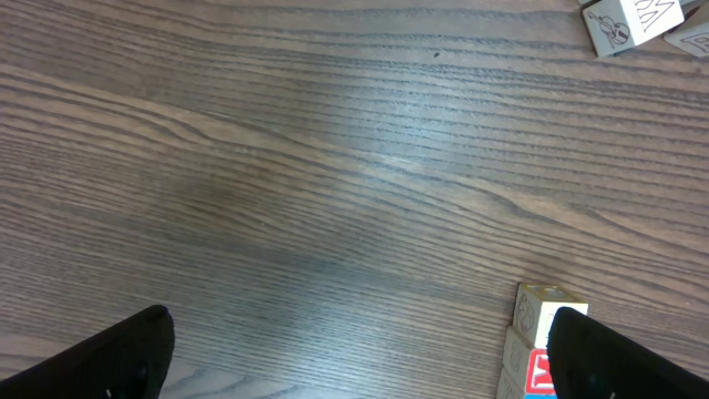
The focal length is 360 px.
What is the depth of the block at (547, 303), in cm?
23.8
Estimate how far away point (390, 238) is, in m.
0.230
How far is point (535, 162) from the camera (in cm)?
22.8
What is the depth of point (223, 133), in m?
0.213
